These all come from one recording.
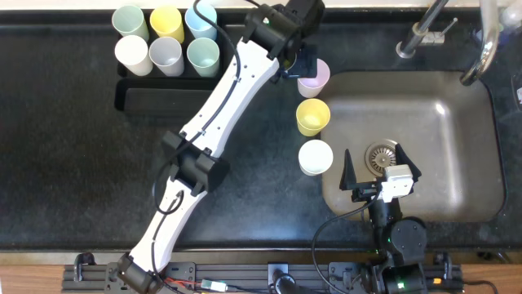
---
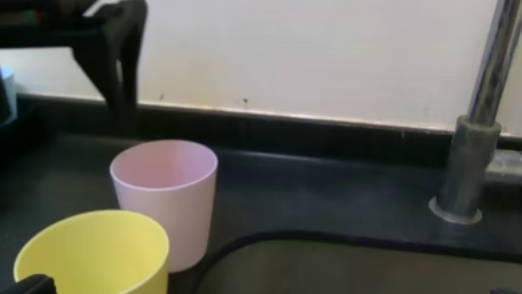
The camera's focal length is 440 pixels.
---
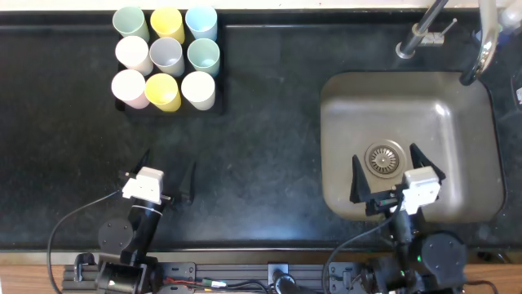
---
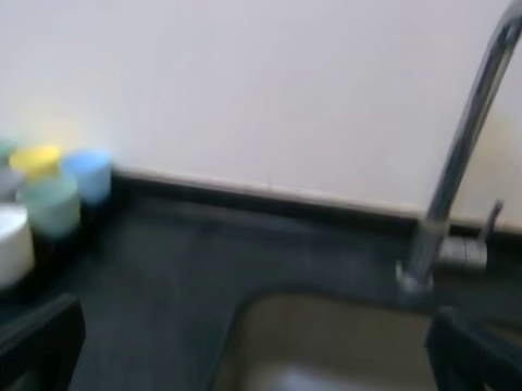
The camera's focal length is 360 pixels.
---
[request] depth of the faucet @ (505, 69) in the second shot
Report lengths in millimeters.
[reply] 338 mm
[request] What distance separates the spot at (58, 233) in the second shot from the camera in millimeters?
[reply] 246 mm
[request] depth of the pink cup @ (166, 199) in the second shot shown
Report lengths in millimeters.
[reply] 288 mm
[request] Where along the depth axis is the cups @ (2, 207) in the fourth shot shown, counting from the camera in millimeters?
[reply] 435 mm
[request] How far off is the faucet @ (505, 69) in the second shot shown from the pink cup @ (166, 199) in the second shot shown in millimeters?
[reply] 276 mm
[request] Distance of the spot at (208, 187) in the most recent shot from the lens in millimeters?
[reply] 579 mm
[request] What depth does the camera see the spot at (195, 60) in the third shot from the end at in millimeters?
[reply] 484 mm
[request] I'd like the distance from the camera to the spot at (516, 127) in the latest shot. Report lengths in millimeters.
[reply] 456 mm
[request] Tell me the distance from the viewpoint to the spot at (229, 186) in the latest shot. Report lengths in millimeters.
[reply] 578 mm
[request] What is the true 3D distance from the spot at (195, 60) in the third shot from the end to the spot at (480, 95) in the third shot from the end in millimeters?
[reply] 288 mm
